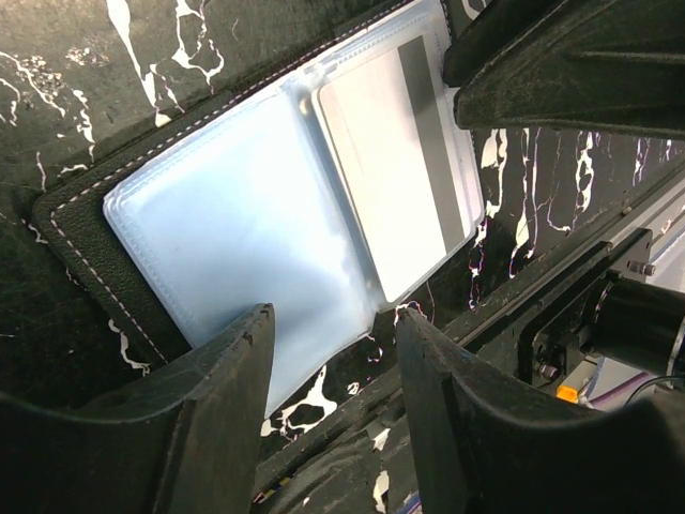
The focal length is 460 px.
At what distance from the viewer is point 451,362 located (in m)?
0.095

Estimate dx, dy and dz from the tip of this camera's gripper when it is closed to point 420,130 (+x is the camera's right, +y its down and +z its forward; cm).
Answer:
(3.2, -6.6, 2.2)

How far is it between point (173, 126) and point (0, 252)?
0.050m

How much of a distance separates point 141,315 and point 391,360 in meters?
0.120

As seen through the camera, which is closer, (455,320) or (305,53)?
(305,53)

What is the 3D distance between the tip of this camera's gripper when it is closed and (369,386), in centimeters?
7.5

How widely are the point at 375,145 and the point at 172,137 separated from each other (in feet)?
0.224

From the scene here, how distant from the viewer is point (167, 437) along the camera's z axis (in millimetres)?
59

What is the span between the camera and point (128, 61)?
4.42 inches

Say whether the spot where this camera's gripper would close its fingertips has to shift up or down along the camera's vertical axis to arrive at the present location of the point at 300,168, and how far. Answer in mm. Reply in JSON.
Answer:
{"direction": "up", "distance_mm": 46}

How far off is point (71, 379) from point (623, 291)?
0.347 metres

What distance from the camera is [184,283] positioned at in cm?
12.6

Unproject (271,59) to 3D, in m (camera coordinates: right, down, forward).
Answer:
(-0.021, -0.058, 0.137)

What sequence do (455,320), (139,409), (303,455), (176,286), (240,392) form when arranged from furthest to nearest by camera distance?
(455,320)
(303,455)
(176,286)
(240,392)
(139,409)

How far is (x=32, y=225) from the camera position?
4.22 inches

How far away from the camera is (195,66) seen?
0.403 feet

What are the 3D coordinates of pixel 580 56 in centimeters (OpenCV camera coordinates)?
(6.9, -5.8, 13.3)

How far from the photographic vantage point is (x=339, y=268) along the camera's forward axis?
0.538ft

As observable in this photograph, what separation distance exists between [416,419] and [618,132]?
0.361 ft

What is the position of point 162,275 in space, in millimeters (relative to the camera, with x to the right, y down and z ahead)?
(-48, 5, 122)

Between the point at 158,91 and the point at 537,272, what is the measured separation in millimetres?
255

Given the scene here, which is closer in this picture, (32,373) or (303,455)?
(32,373)

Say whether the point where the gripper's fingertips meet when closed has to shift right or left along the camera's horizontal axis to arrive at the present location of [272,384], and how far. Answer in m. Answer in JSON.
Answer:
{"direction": "left", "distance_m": 0.021}

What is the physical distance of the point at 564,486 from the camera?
0.047 metres

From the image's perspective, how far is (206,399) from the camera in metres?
0.076

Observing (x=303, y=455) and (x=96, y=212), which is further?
(x=303, y=455)

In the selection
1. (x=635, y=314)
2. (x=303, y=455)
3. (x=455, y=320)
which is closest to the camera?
(x=303, y=455)
